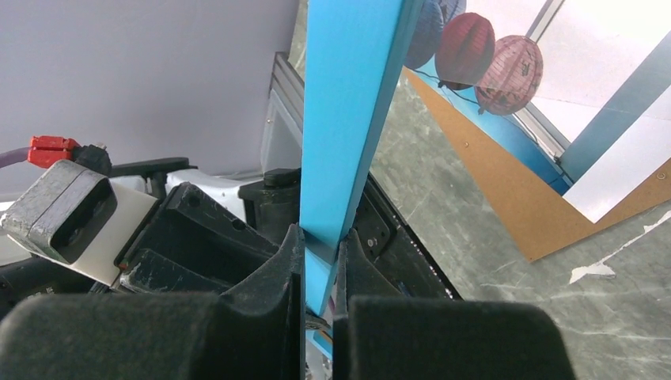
What forward distance along the approach axis separates the fingertips from the red lantern at (x=509, y=85)?
15.2 cm
lateral delta fingertips to the red lantern at (x=509, y=85)
right by 13.6 cm
